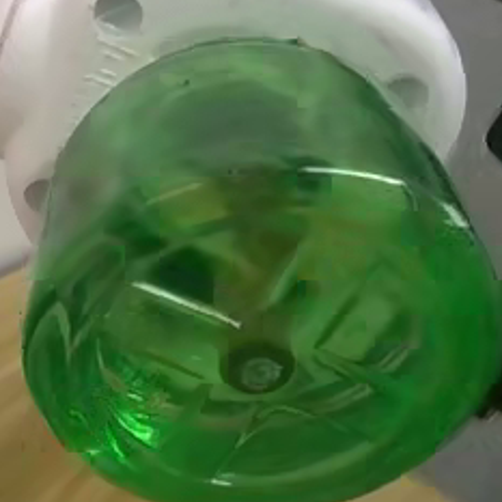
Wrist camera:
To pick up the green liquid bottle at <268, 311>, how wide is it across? Probably around 0.049 meters.
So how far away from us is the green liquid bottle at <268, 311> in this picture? About 0.087 meters from the camera.
